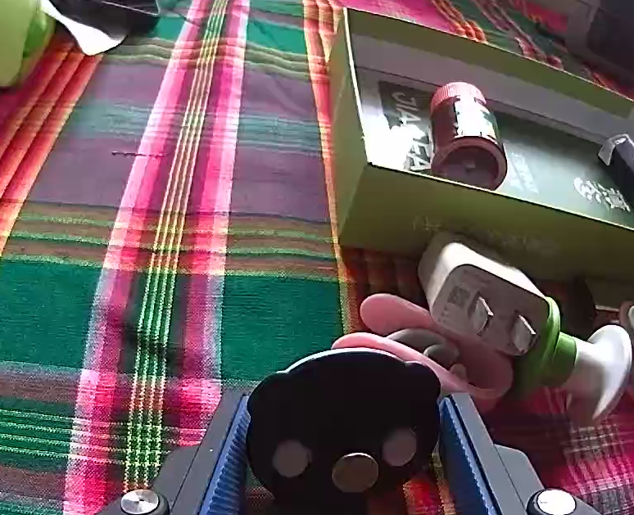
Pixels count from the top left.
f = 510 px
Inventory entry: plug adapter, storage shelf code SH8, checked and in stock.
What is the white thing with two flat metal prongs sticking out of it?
A power plug adapter
Find the distance between the white plug at 476,288 and the camera. Reply in plain English.
Depth: 12.9 cm.
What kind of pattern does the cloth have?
Multicolored plaid
Estimate the true distance between the white plug at 476,288 and the green box at 509,235. Reply in plain English.
About 4.8 cm.
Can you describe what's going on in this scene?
A gripper with blue-lined jaws is holding a dark, rounded object above a colorful cloth. To the right is an open green box with a small red-capped container inside, and a white plug adapter and some pink, green and white items lie in front of it.
Taking depth into account, what's the distance between pixel 65,435 and pixel 184,144? Reply in plain English.
Straight line: 12.4 cm.
Looking at this photo, is pixel 559,78 farther from the camera than pixel 566,404? (Y/N)
Y
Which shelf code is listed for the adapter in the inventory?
The listed shelf code is SH8.
